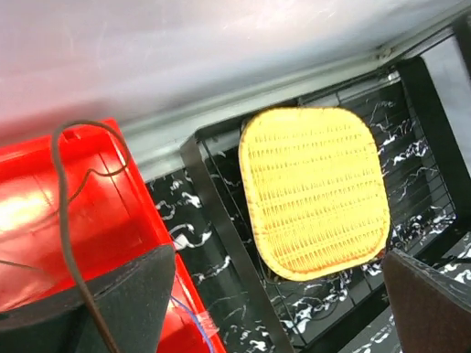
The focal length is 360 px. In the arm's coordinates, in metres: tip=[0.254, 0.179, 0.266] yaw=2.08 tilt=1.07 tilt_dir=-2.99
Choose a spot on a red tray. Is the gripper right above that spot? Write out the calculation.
Red tray: at (116, 224)
Spot straight below the gripper: (149, 249)
Gap right in the image ≈ -0.032 m
Gap up in the image ≈ 0.024 m
Image right, in the arm's axes = (cos(yaw), sin(yaw)) = (cos(2.08), sin(2.08)) = (-0.487, 0.873)
Image up, in the arm's axes = (-sin(yaw), cos(yaw)) = (-0.873, -0.487)
Move = gap right × image right + gap up × image up = -0.032 × (-0.487, 0.873) + 0.024 × (-0.873, -0.487) = (-0.005, -0.040) m
Target = tip + move = (0.254, 0.179) + (-0.005, -0.040) = (0.249, 0.139) m
Length of the move = √((-0.005)² + (-0.040)²) = 0.040 m
Lined up (within 0.02 m)? 0.040 ≥ 0.02, so no
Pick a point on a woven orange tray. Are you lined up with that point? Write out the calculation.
Woven orange tray: at (315, 190)
Spot straight below the gripper: (149, 249)
Gap right in the image ≈ 0.186 m
Gap up in the image ≈ 0.073 m
Image right, in the arm's axes = (cos(yaw), sin(yaw)) = (cos(2.08), sin(2.08)) = (-0.487, 0.873)
Image up, in the arm's axes = (-sin(yaw), cos(yaw)) = (-0.873, -0.487)
Move = gap right × image right + gap up × image up = 0.186 × (-0.487, 0.873) + 0.073 × (-0.873, -0.487) = (-0.154, 0.127) m
Target = tip + move = (0.254, 0.179) + (-0.154, 0.127) = (0.100, 0.306) m
Length of the move = √((-0.154)² + 0.127²) = 0.200 m
Lined up (within 0.02 m)? 0.200 ≥ 0.02, so no
